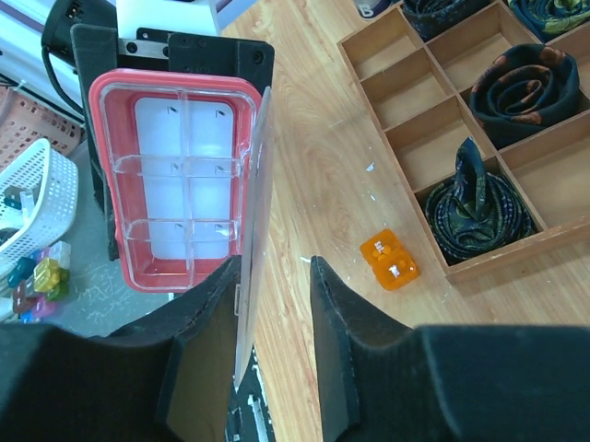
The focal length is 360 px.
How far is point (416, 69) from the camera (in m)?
0.438
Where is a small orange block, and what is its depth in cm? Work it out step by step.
Location: (383, 252)
Edge pixels: (373, 237), (404, 283)
Size in pixels = √((404 − 373)² + (283 − 237)²) = 55 px
Actual size ≈ 5.8 cm
Distance from the camera = focal length × actual size ÷ size in pixels = 360 × 5.8 ÷ 55 = 38.0 cm
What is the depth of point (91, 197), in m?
0.764
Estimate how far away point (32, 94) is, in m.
0.759
